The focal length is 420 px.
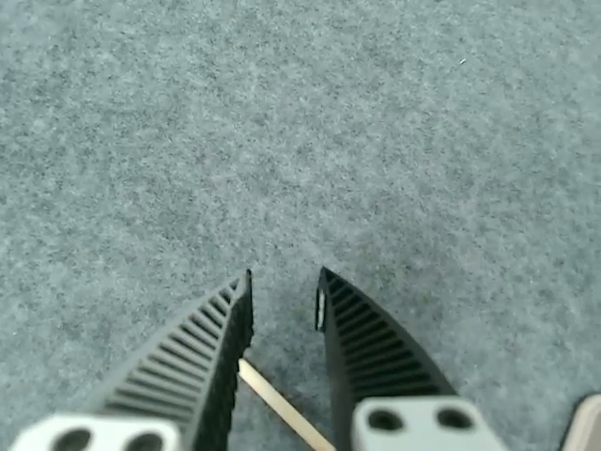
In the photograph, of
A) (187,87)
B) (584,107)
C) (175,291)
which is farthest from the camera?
(584,107)

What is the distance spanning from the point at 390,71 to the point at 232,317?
7.14 inches

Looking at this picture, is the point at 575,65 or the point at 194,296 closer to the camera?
the point at 194,296

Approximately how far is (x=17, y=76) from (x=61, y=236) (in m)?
0.08

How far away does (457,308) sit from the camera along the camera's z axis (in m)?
0.20

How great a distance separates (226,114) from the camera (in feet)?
0.68

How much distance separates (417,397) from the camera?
81mm

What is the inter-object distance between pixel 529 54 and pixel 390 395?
0.838 ft

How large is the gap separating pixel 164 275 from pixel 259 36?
137 millimetres

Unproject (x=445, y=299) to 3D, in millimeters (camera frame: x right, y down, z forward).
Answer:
(68, 33, 197)

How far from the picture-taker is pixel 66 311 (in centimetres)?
16.6

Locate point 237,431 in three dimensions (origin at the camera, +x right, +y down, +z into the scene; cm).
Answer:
(-2.4, 7.8, 16.3)

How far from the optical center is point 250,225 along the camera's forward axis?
191mm

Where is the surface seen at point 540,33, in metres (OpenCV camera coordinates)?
(0.152, -0.123, 0.268)

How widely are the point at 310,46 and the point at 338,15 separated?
3.0cm

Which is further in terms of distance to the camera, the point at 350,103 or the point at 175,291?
the point at 350,103

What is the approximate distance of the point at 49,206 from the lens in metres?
0.18

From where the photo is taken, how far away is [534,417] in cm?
18.6

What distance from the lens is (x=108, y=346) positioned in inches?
6.48

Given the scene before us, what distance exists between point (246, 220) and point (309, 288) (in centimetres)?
4.2

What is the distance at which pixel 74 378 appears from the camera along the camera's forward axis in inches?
6.25

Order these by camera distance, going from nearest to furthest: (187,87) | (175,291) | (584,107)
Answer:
1. (175,291)
2. (187,87)
3. (584,107)

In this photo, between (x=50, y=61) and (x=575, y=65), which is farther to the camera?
(x=575, y=65)
